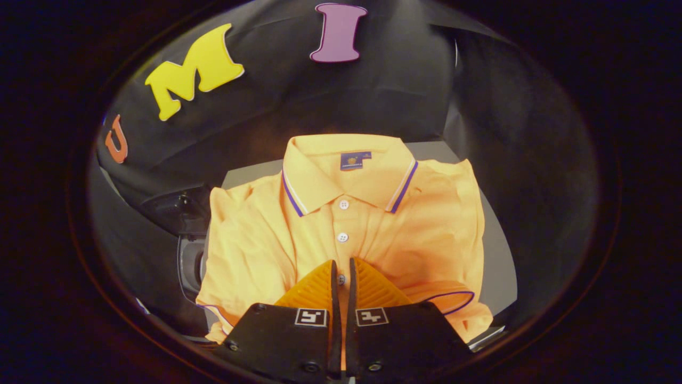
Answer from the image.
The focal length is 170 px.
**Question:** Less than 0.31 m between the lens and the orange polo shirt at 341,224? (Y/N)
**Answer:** Y

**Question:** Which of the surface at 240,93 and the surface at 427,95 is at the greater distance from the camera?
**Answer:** The surface at 427,95

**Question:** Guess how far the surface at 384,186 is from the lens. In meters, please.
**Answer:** 0.174 m

